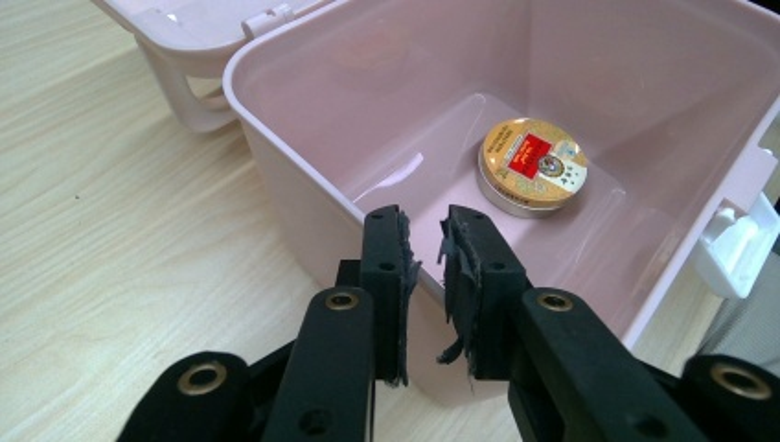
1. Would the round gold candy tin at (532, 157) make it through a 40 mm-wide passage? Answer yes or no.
no
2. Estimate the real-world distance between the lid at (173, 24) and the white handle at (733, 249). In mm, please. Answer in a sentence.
A straight line from the lid at (173, 24) to the white handle at (733, 249) would be 245 mm long.
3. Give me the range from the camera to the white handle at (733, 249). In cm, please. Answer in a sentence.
Seen from the camera, the white handle at (733, 249) lies at a depth of 14.4 cm.
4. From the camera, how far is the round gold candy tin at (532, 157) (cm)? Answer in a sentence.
The round gold candy tin at (532, 157) appears at a camera distance of 26.4 cm.
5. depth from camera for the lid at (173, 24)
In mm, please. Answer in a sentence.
The lid at (173, 24) lies at roughly 178 mm from the camera.
